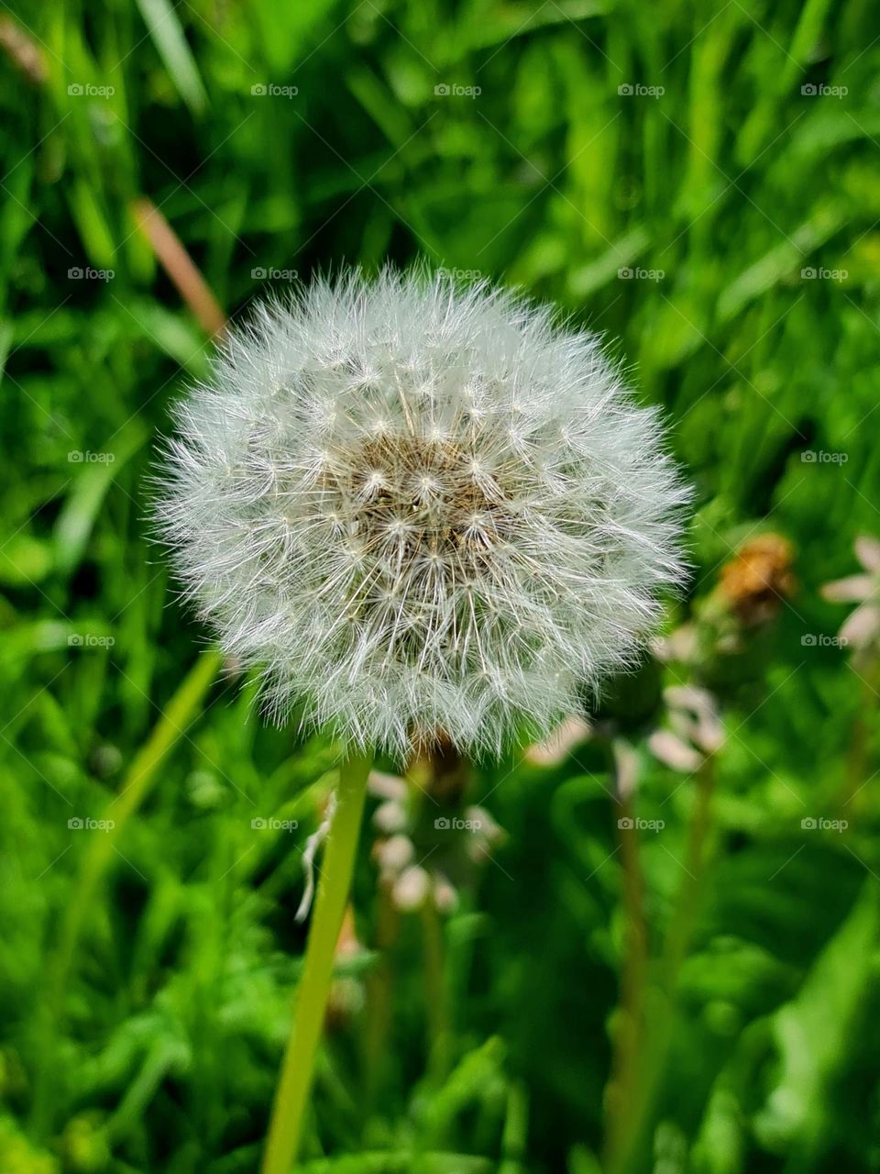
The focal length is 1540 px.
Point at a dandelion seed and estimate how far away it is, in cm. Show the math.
Pixel: (423, 510)
Edge pixels: (179, 420), (657, 594)
Apparent size = √((657 − 179)² + (594 − 420)²) = 509 px
Physical size ≈ 4.5 cm
Depth = focal length × physical size / apparent size = 1540 × 4.5 / 509 = 13.6 cm
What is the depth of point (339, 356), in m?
0.140
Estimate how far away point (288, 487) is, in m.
0.135
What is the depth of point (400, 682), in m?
0.129
